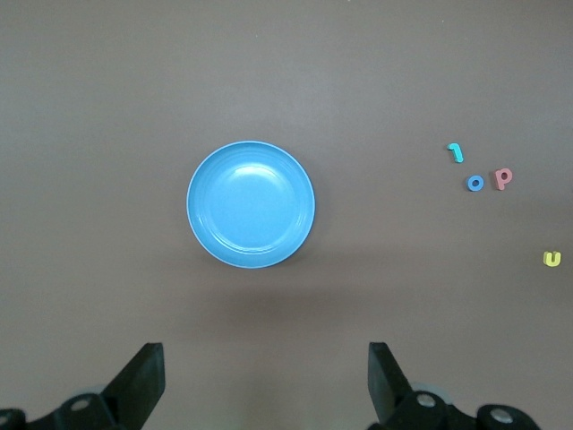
(1) What would it take, sideways and vertically, for the arm to point at the blue plate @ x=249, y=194?
Solution: 54mm to the left; 66mm up
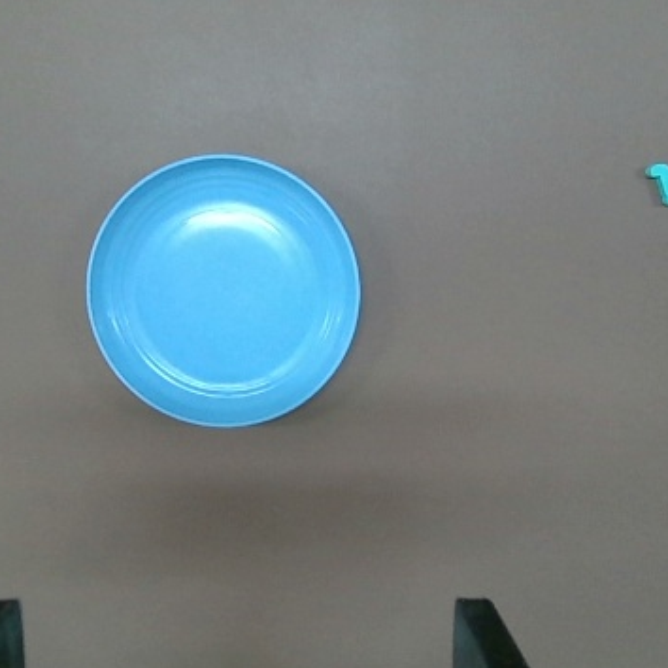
(2) What would it take, sideways and vertically, for the arm to point at the blue plate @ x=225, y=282?
Solution: 36mm to the left; 70mm up
